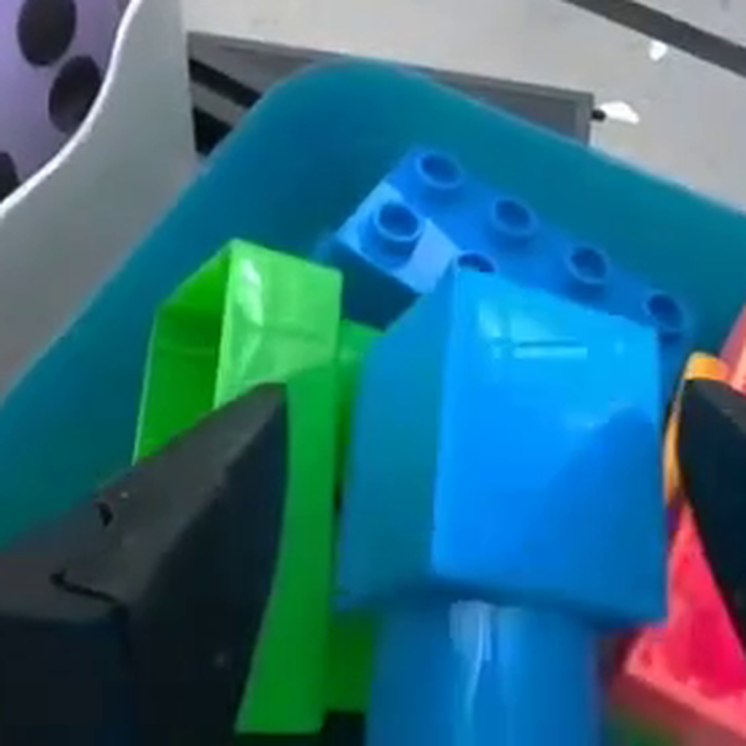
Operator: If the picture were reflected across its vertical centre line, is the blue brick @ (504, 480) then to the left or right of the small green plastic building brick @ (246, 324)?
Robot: left
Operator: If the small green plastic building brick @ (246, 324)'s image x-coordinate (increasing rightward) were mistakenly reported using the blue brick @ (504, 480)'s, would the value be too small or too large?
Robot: too large
